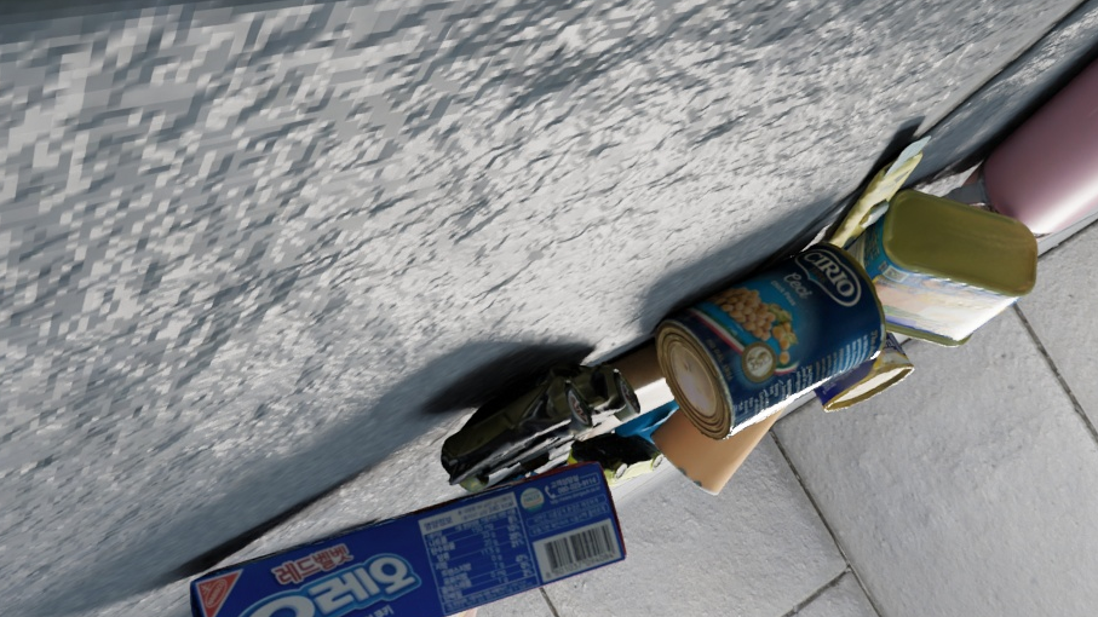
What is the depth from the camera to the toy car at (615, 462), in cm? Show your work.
Opposite edges: (568, 464), (651, 441)
Real size across the line of sight: about 7.2 cm
Size in the image = sqrt((651 - 568)^2 + (464 - 441)^2) = 86 px
Focal length: about 1110 px
Depth = focal length * real size / size in the image = 1110 * 7.2 / 86 = 92.9 cm
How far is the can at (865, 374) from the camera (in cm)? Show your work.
Opposite edges: (824, 410), (902, 349)
Real size across the line of sight: about 8.5 cm
Size in the image = sqrt((902 - 824)^2 + (410 - 349)^2) = 99 px
Depth = focal length * real size / size in the image = 1110 * 8.5 / 99 = 95.3 cm
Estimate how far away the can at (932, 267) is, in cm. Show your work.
Opposite edges: (848, 252), (1038, 252)
Real size across the line of sight: about 11.6 cm
Size in the image = 1038 - 848 = 190 px
Depth = focal length * real size / size in the image = 1110 * 11.6 / 190 = 67.8 cm
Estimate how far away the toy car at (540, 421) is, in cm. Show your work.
Opposite edges: (449, 482), (626, 379)
Real size across the line of sight: about 10.0 cm
Size in the image = sqrt((626 - 449)^2 + (482 - 379)^2) = 205 px
Depth = focal length * real size / size in the image = 1110 * 10.0 / 205 = 54.1 cm
